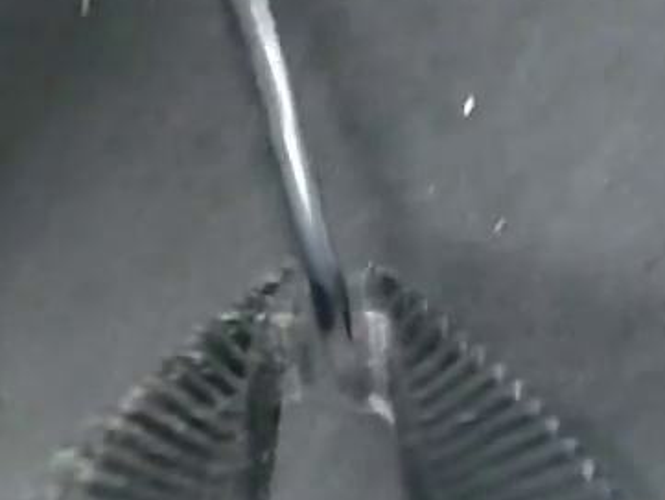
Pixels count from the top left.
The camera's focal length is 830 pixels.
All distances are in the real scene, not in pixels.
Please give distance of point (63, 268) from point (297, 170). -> Roughly 4.2 centimeters
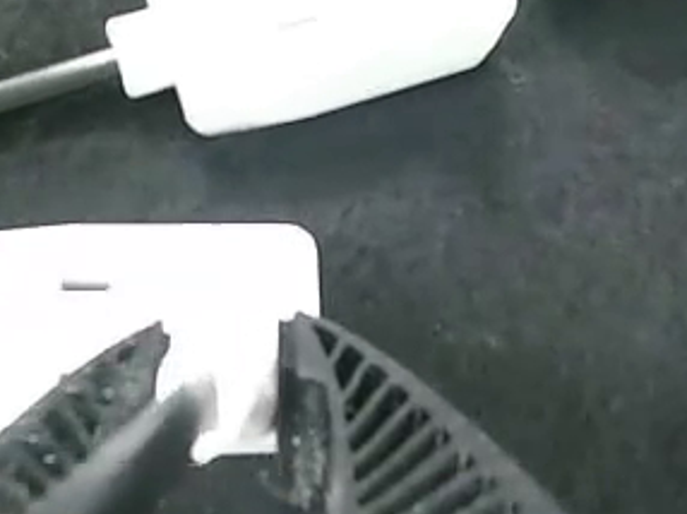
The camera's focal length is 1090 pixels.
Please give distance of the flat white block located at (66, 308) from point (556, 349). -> Roughly 7.2 centimeters
